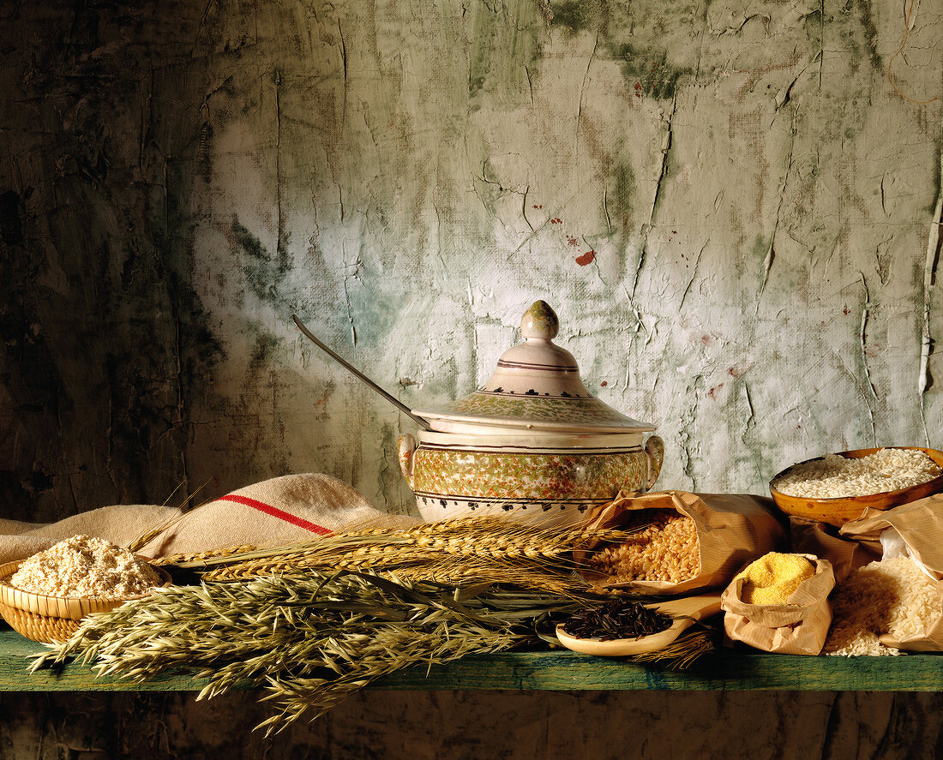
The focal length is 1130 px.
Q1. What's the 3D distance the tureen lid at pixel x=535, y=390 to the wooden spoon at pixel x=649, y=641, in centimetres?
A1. I'd say 38.6 centimetres.

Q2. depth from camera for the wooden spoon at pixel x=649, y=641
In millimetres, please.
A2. It's 1029 millimetres away.

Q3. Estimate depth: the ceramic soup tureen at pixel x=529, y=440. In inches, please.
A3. I'd say 49.4 inches.

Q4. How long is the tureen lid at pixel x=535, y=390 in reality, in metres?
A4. Somewhere around 0.283 metres.

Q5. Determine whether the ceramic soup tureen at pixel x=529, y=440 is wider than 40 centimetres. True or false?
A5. false

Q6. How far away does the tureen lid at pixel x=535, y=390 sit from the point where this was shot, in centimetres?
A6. Depth: 132.9 centimetres.

